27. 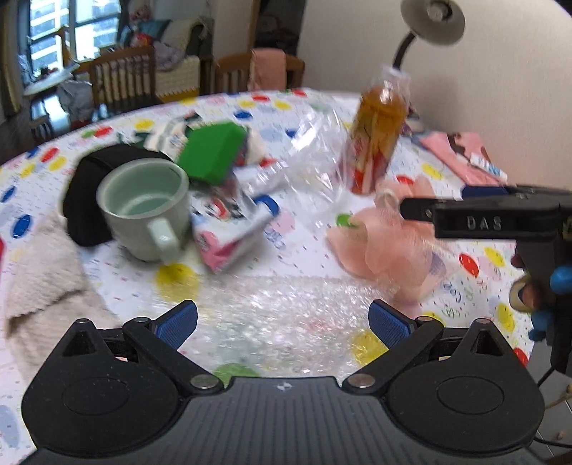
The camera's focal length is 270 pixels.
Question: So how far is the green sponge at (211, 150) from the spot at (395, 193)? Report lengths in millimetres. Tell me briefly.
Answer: About 186 mm.

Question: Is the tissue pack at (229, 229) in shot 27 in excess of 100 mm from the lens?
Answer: yep

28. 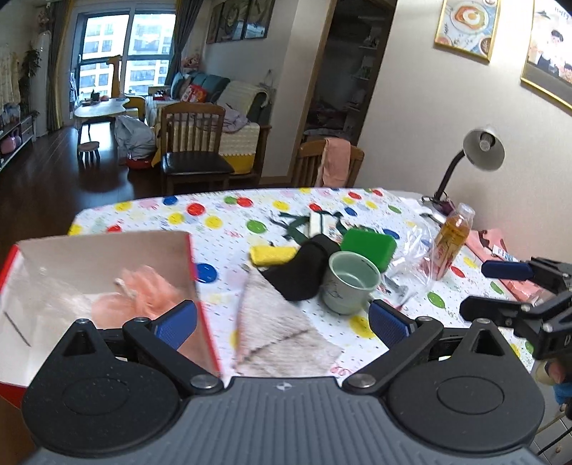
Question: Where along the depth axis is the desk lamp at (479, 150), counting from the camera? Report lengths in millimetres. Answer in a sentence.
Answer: That's 609 mm.

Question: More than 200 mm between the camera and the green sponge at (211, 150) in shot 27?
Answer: yep

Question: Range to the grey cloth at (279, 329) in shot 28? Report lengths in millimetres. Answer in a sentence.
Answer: It's 348 mm away.

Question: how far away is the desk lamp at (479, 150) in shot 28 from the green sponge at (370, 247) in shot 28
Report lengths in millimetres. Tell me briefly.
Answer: About 526 mm.

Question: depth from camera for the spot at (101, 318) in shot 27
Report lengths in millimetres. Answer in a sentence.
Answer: It's roughly 189 mm from the lens.

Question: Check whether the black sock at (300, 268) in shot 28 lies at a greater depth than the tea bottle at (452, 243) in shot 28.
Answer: nope

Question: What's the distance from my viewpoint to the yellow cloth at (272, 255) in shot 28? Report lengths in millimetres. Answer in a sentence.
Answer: The camera is 470 mm from the yellow cloth at (272, 255) in shot 28.

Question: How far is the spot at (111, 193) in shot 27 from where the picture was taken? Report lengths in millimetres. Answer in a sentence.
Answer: The camera is 216 mm from the spot at (111, 193) in shot 27.

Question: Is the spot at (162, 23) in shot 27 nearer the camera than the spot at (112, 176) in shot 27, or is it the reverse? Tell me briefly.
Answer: The spot at (112, 176) in shot 27, I think.

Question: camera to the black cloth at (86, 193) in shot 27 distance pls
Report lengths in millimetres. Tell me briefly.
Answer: 211 mm, roughly.

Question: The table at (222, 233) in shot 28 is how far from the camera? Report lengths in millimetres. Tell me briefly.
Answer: Maybe 526 mm.

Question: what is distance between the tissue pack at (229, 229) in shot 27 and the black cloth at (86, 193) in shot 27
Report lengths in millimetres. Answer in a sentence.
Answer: My estimate is 154 mm.

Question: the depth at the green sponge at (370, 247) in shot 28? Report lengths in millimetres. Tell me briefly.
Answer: Roughly 470 mm.

